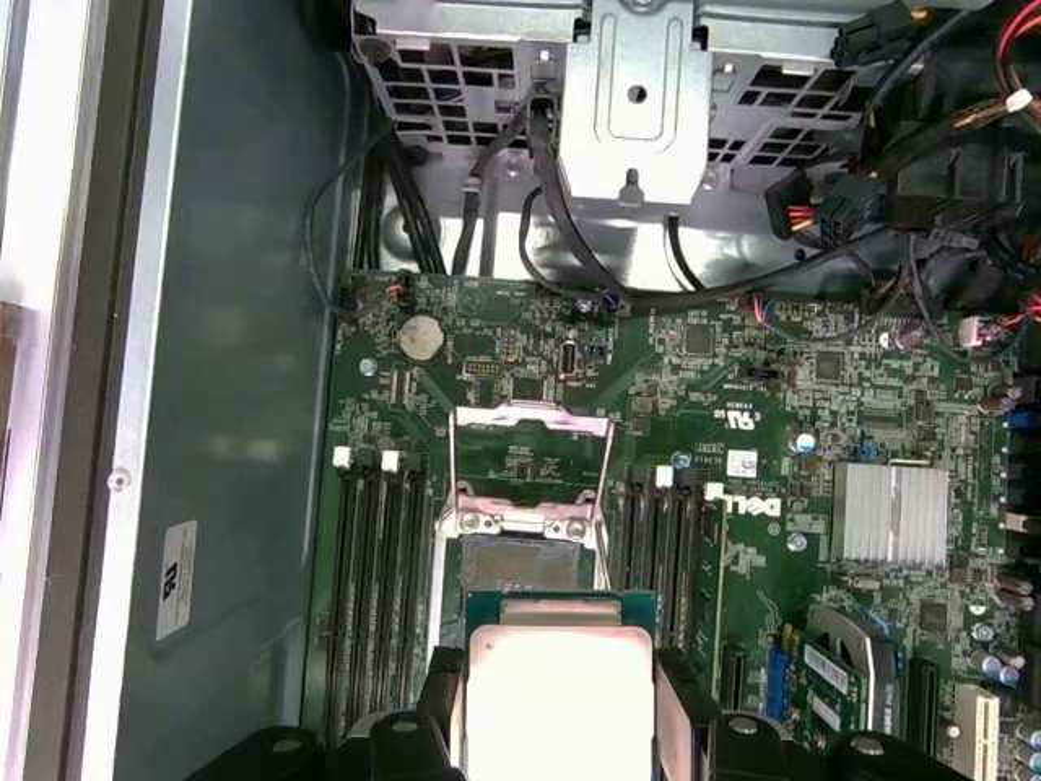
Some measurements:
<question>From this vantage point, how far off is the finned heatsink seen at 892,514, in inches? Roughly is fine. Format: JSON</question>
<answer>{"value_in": 11}</answer>
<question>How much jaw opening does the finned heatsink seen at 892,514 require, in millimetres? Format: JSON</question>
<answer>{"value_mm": 47}</answer>
